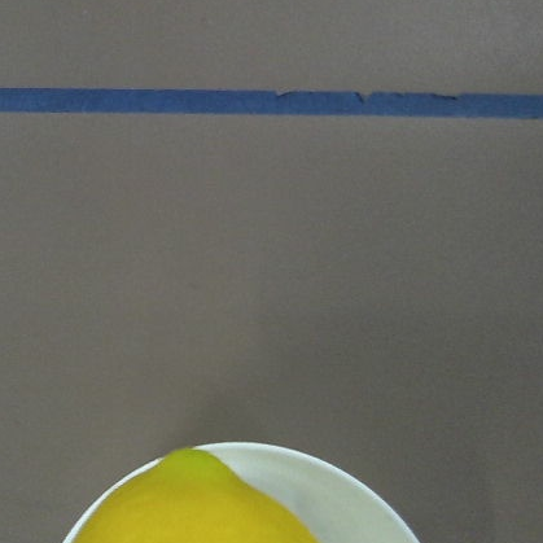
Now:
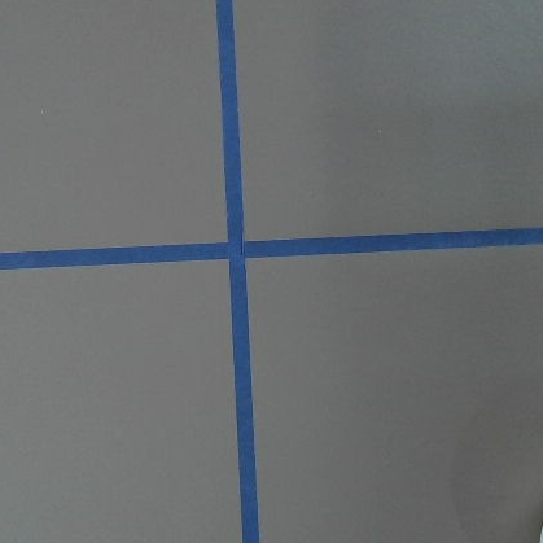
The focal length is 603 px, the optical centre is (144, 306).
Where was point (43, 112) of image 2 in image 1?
out of view
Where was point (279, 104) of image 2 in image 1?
out of view
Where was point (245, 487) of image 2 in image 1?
out of view
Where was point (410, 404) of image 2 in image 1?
out of view
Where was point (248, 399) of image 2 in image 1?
out of view
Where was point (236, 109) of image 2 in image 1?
out of view
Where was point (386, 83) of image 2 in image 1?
out of view
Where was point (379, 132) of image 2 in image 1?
out of view
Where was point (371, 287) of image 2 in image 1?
out of view
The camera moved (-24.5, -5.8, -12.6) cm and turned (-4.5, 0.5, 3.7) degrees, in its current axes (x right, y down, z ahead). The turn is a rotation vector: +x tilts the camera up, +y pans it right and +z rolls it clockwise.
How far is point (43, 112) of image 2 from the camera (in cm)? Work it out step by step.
Same point in image 1: out of view, so can't triangulate
Depth: about 36.1 cm
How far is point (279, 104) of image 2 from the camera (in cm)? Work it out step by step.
Same point in image 1: out of view, so can't triangulate
Depth: about 35.9 cm
